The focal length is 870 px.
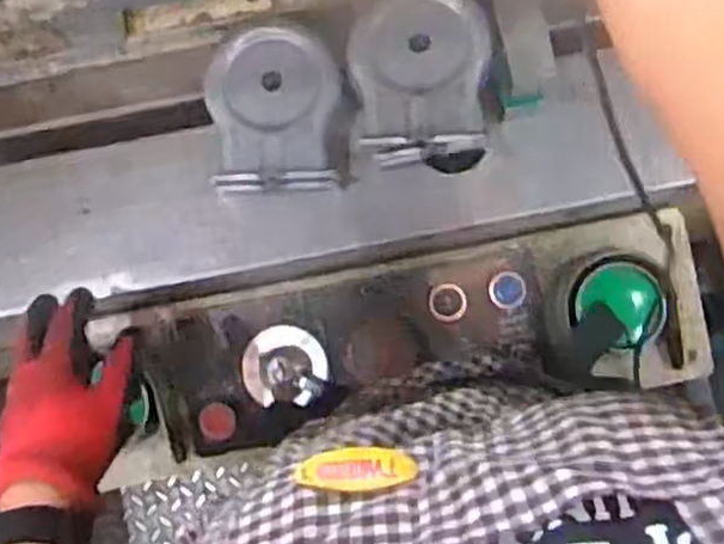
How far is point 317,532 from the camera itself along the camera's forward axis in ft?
1.082

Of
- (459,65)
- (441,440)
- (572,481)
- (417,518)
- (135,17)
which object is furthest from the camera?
(135,17)

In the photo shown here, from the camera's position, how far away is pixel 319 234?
0.703 metres

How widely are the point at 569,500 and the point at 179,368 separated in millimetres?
474

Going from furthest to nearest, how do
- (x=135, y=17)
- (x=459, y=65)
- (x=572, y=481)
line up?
(x=135, y=17)
(x=459, y=65)
(x=572, y=481)

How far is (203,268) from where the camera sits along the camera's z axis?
69.3 centimetres

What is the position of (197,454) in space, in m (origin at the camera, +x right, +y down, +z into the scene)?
(-0.134, 0.149, 0.713)

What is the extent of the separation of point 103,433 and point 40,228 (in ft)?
0.704

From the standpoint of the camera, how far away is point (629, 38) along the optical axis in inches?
14.11

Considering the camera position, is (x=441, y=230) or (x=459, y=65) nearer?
(x=459, y=65)

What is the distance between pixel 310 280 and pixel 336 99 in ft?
0.515

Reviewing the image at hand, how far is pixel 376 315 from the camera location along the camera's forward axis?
71.4cm

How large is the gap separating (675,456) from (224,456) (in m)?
0.470

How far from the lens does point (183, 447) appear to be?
2.339ft

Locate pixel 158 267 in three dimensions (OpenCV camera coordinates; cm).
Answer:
(-15.9, -0.4, 68.4)

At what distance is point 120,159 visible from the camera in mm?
672

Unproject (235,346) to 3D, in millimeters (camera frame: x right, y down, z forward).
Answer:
(-103, 61, 718)

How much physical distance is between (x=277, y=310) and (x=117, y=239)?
0.139m

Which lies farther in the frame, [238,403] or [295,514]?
[238,403]

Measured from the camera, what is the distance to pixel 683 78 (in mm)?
342

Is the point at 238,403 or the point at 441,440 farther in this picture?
the point at 238,403

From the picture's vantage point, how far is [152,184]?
68.0 centimetres

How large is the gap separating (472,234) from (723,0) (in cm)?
37.1
